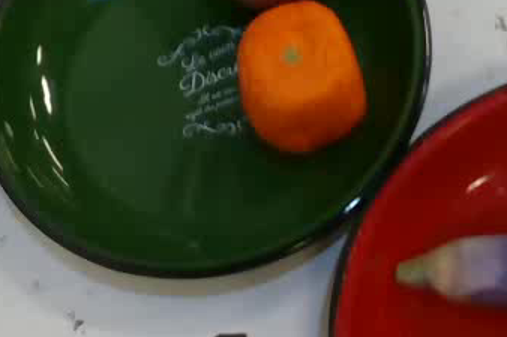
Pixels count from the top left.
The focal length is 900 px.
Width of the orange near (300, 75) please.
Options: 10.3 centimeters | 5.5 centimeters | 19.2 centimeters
5.5 centimeters
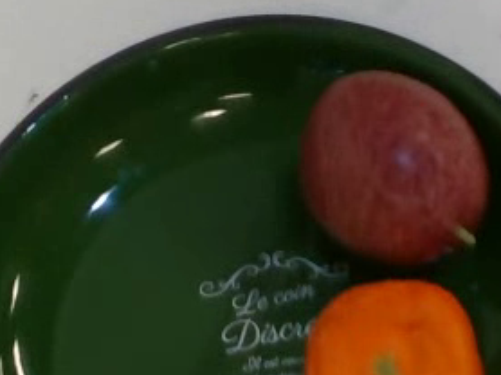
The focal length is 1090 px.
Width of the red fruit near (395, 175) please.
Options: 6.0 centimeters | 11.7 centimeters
6.0 centimeters
